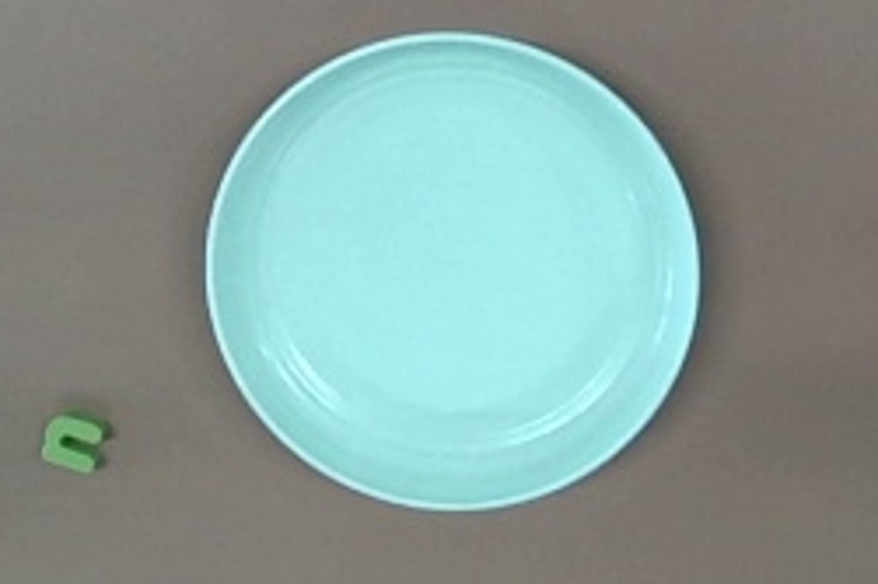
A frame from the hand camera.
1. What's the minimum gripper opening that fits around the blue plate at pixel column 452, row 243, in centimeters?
19.8
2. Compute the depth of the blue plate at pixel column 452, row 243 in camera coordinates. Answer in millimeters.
562
